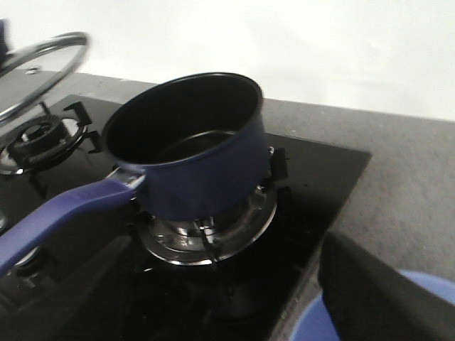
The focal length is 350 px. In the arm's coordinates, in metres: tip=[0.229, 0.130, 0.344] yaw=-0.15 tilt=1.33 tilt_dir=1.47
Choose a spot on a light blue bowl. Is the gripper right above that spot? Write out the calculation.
Light blue bowl: pixel (313, 327)
Where the gripper would land: below the image
Gap right in the image: about 0.026 m
Gap up in the image: about 0.063 m
Image right, in the arm's axes = (cos(yaw), sin(yaw)) = (cos(-0.15), sin(-0.15)) = (0.989, -0.149)
Image up, in the arm's axes = (-sin(yaw), cos(yaw)) = (0.149, 0.989)
Move = gap right * image right + gap up * image up = 0.026 * (0.989, -0.149) + 0.063 * (0.149, 0.989) = (0.035, 0.058) m
Goal = tip + move = (0.229, 0.130) + (0.035, 0.058) = (0.264, 0.188) m
Distance to move = sqrt(0.035^2 + 0.058^2) = 0.068 m
Lined up (within 0.02 m)? 0.068 >= 0.02, so no
